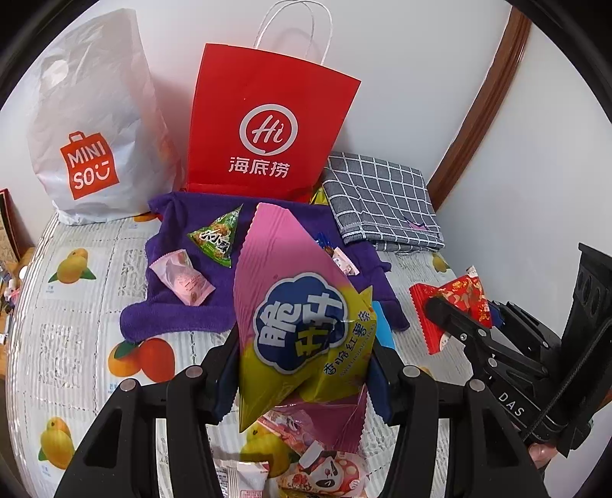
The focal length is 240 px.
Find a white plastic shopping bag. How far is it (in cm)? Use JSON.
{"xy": [128, 147], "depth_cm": 21.1}
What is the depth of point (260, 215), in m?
0.106
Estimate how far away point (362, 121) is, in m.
0.447
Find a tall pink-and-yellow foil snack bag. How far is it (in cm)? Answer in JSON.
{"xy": [306, 327], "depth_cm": 7.7}
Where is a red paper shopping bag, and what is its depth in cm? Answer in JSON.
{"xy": [268, 115], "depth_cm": 27.5}
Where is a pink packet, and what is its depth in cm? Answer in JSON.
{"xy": [175, 270], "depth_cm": 24.1}
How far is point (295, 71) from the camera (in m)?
0.231
